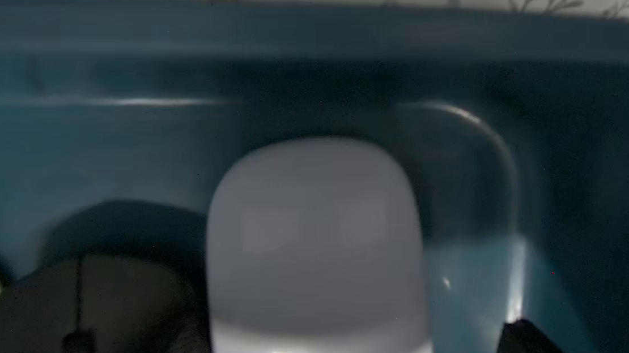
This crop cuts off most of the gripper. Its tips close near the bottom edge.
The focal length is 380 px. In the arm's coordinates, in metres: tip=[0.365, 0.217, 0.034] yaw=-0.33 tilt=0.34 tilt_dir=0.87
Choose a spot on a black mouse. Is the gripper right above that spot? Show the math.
Black mouse: pixel (61, 305)
Spot straight below the gripper: (356, 339)
Offset right in the image ≈ -0.070 m
Offset up in the image ≈ 0.010 m
Image right, in the arm's axes = (cos(yaw), sin(yaw)) = (cos(-0.33), sin(-0.33)) = (0.946, -0.324)
Image up, in the arm's axes = (-sin(yaw), cos(yaw)) = (0.324, 0.946)
Move = offset right * image right + offset up * image up = -0.070 * (0.946, -0.324) + 0.010 * (0.324, 0.946) = (-0.063, 0.032) m
New position = tip + move = (0.365, 0.217) + (-0.063, 0.032) = (0.302, 0.249) m
Distance to move = sqrt((-0.063)^2 + 0.032^2) = 0.071 m
Lined up (within 0.02 m)? 0.071 >= 0.02, so no
